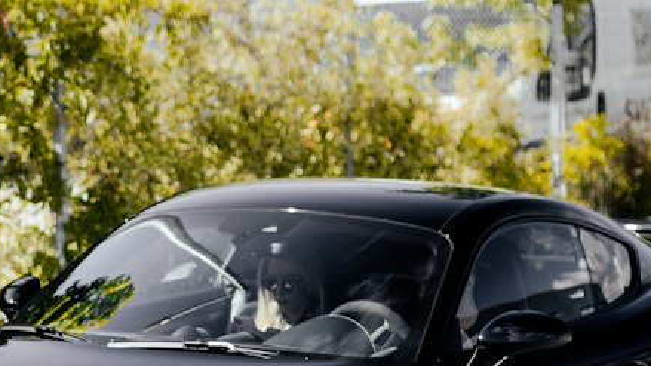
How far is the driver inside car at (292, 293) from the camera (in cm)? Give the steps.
Edges: (278, 240), (278, 332)
Real span ≈ 26.9 cm
Span in the image = 332 - 240 = 92 px
Focal length ≈ 2100 px
Distance = focal length * real span / span in the image = 2100 * 26.9 / 92 = 614.0 cm
